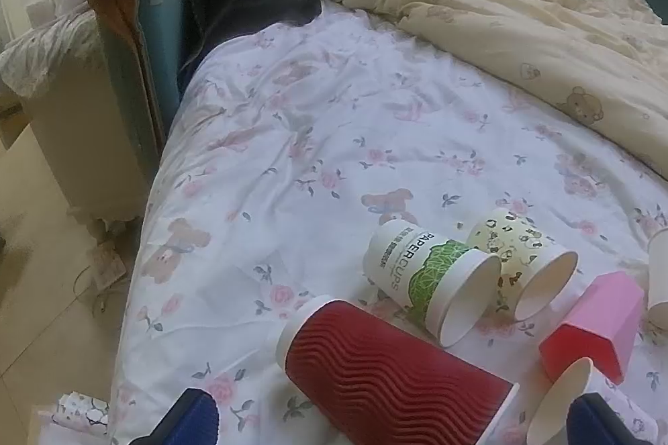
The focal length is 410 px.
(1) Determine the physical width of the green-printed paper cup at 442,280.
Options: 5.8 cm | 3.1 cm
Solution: 5.8 cm
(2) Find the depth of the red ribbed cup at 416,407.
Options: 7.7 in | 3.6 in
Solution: 7.7 in
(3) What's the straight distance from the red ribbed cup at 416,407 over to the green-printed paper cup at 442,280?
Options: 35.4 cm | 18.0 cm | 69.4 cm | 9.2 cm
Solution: 9.2 cm
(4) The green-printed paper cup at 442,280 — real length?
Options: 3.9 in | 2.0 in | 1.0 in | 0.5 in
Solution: 3.9 in
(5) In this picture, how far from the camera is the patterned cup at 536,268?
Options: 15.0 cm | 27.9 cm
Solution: 27.9 cm
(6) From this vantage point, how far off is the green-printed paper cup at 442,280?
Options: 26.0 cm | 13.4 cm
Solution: 26.0 cm
